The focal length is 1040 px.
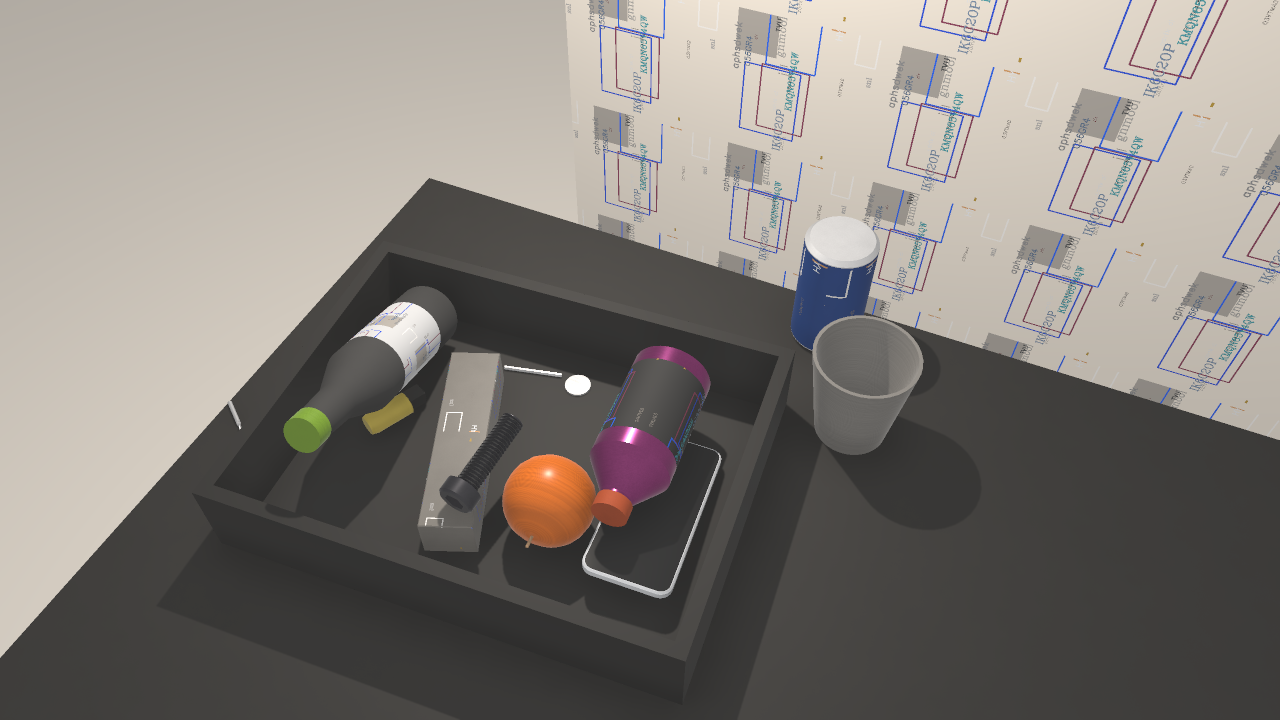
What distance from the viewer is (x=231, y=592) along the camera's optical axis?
2.716 ft

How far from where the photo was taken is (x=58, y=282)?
1.92 metres

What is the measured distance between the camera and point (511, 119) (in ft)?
7.35

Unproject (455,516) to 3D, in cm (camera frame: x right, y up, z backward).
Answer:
(-14.6, -12.4, -82.5)

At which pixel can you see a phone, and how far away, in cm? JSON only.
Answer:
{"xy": [656, 530], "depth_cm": 83.5}

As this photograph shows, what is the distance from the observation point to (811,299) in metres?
0.94

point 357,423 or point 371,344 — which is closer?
point 371,344

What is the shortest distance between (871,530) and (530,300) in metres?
0.36

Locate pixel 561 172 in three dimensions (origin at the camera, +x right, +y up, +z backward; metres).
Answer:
(-0.160, 0.383, -2.125)

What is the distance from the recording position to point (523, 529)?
2.666 ft

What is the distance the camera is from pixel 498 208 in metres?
1.12

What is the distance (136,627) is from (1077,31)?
106.7 cm

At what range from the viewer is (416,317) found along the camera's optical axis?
91.6 cm

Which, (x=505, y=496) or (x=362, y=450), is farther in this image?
(x=362, y=450)

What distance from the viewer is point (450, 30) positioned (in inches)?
96.95

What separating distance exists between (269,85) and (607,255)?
155.6 cm

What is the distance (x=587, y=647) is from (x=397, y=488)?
238 mm

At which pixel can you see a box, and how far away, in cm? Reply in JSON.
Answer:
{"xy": [457, 448], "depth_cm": 86.8}

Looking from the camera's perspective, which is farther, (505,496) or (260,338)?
(260,338)
